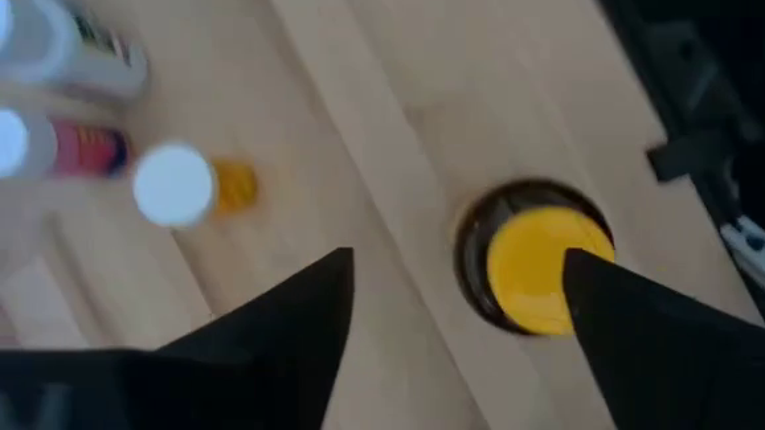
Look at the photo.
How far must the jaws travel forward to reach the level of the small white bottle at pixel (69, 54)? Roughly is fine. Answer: Approximately 154mm.
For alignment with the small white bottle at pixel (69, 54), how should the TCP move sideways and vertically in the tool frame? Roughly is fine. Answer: Left by 212mm, up by 49mm.
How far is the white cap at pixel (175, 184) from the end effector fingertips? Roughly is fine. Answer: Approximately 194mm.
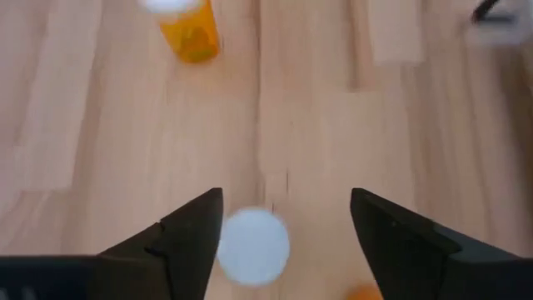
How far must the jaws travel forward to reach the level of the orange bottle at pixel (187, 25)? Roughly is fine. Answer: Approximately 99mm.
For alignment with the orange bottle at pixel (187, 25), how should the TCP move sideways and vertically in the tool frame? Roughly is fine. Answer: Left by 62mm, up by 71mm.
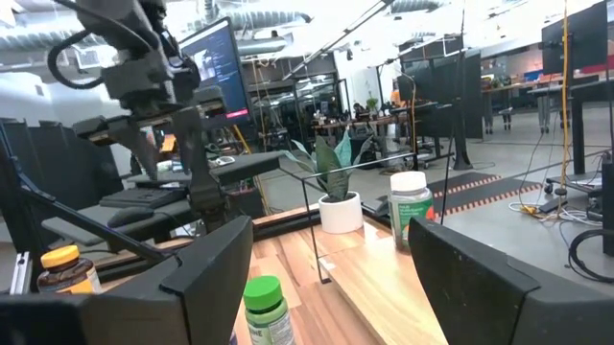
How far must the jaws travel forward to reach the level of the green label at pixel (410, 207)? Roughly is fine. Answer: Approximately 304mm.
